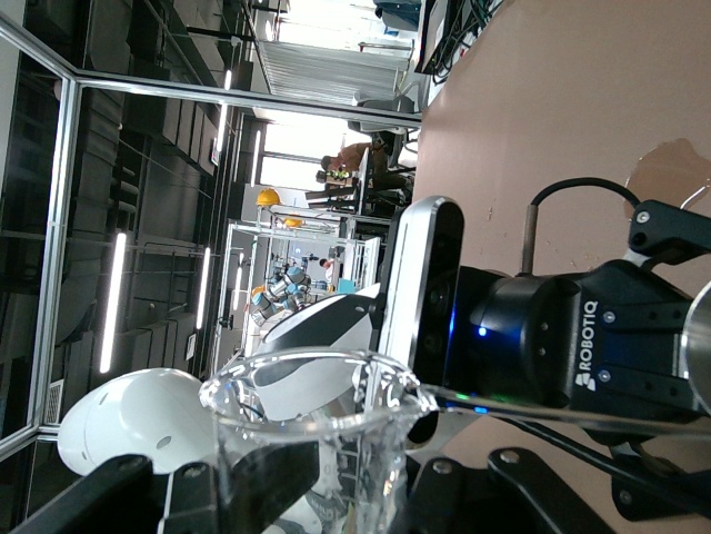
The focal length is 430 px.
**Question:** Along the viewing direction, how far away is point column 563, row 204?
**Answer:** 524 mm

**Question:** Would point column 450, row 26 be farther from the viewpoint than the cup at column 322, row 417? (yes/no)
**Answer:** yes

**Question:** point column 374, row 393 further from lens than point column 446, row 36
(yes/no)
**Answer:** no

**Question:** Along the viewing direction, how far away is point column 444, row 183?
**Answer:** 1073 mm

**Question:** Please determine how far apart the cup at column 322, row 417 and point column 342, row 413 are.
**Answer:** 41 mm

**Question:** depth of point column 632, row 383
**Answer:** 156 mm

